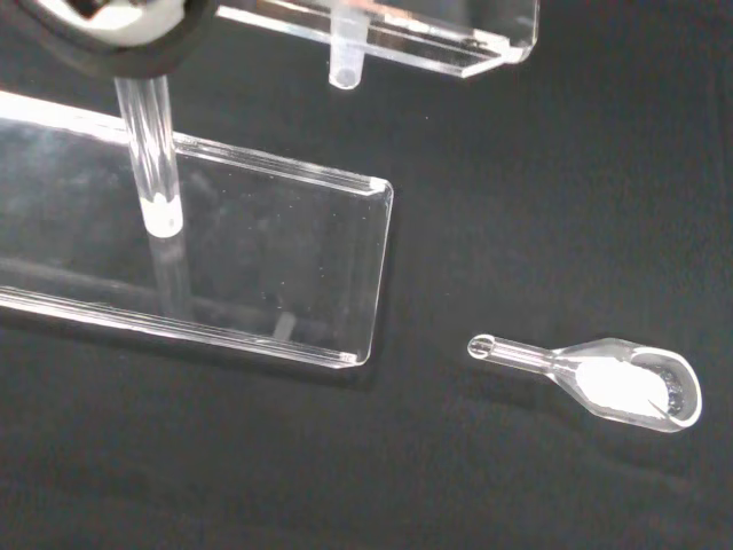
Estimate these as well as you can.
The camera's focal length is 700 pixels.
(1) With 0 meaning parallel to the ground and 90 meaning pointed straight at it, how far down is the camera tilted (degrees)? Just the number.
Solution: 63
